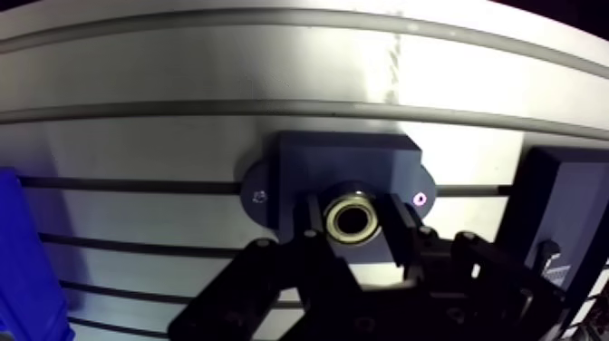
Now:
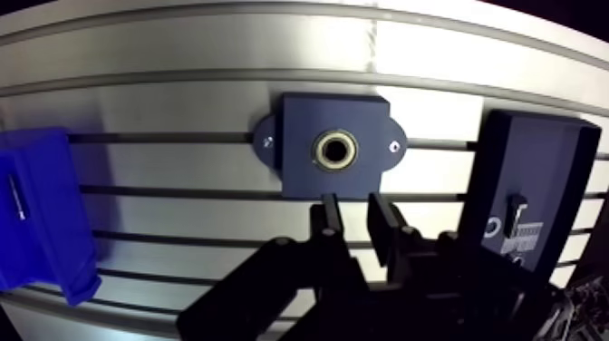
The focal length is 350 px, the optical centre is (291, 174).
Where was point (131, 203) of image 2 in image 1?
[99, 256]
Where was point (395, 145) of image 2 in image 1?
[421, 197]
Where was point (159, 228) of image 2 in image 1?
[132, 285]
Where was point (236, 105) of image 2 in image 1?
[217, 147]
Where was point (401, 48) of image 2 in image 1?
[431, 73]
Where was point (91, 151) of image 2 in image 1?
[48, 197]
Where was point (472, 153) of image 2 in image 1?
[505, 198]
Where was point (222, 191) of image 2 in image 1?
[204, 247]
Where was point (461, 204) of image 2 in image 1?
hidden
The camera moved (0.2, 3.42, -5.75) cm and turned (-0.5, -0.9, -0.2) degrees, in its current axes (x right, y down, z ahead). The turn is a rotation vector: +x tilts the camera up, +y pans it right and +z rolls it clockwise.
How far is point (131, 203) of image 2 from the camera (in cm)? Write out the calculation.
In image 1: (99, 256)
Lens distortion: too large to triangulate
Depth by eye: about 29.1 cm
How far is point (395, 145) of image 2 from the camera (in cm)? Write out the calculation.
In image 1: (421, 197)
Lens distortion: too large to triangulate
Depth by eye: about 26.2 cm
